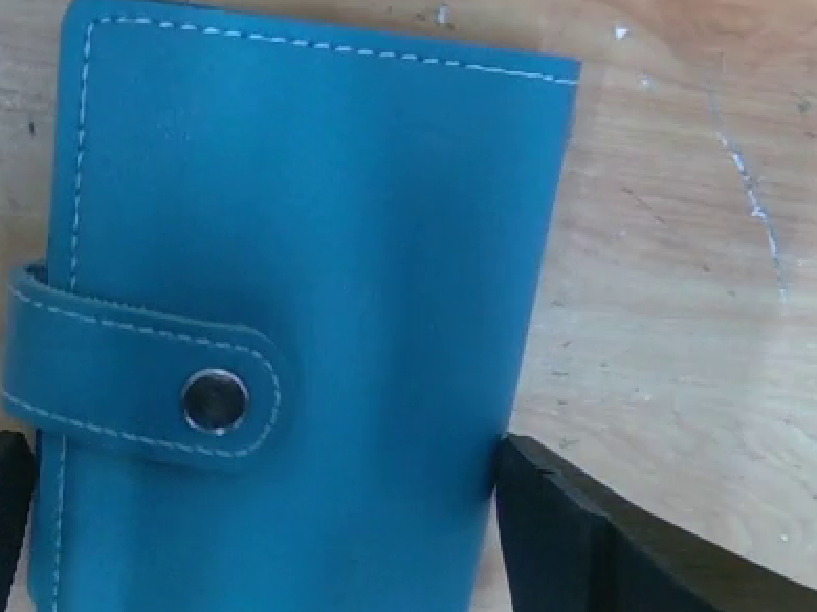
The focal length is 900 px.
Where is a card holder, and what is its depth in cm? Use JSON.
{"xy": [273, 302], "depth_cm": 12.9}
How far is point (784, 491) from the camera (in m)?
0.170
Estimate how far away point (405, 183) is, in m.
0.127
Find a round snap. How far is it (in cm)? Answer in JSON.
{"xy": [212, 390], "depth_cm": 12.7}
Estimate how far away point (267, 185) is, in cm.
12.5
